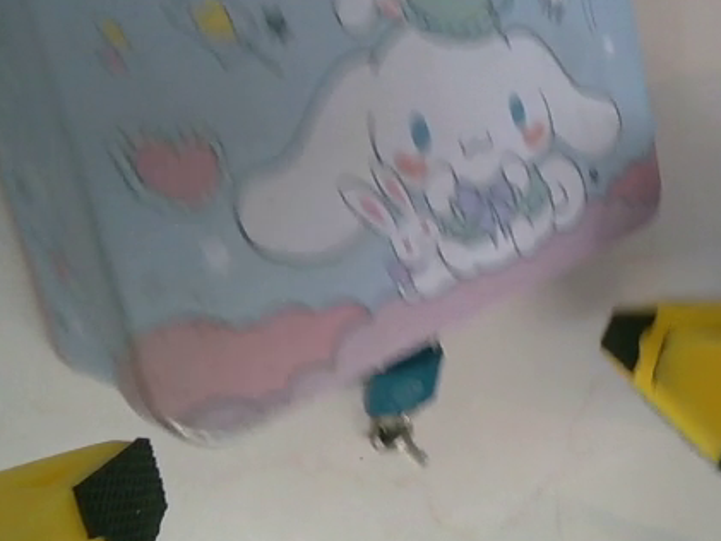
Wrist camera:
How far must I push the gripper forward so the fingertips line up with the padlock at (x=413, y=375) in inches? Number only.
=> 4.0
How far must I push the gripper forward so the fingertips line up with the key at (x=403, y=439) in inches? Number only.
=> 4.5
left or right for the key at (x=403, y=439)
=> left
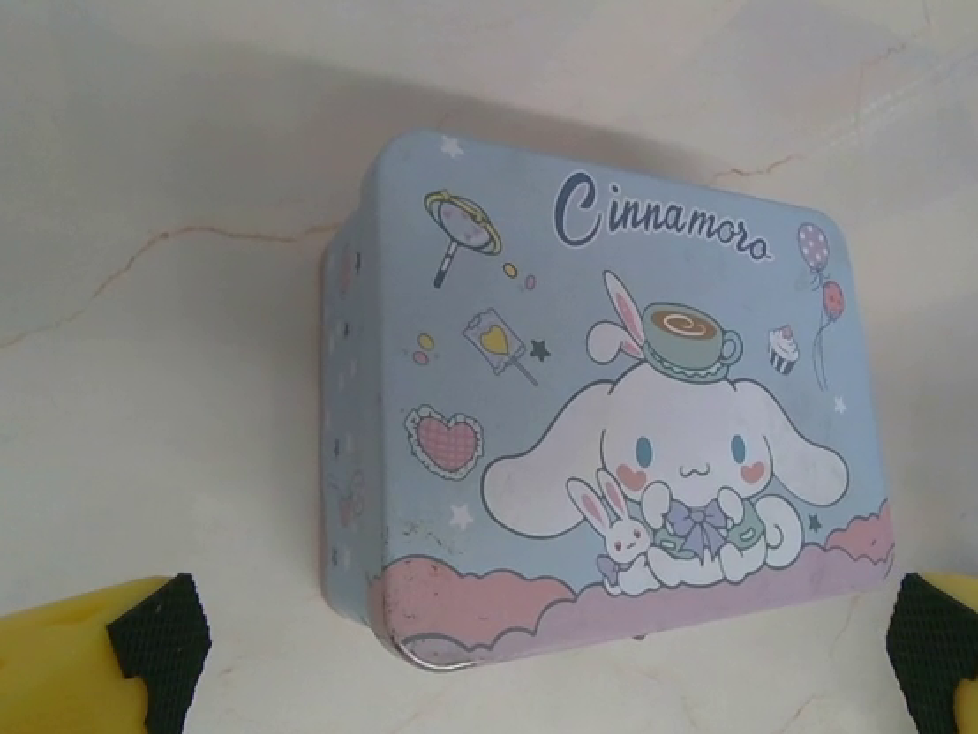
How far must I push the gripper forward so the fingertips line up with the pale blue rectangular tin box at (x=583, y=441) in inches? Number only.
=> 3.2
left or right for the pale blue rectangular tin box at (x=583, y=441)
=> right
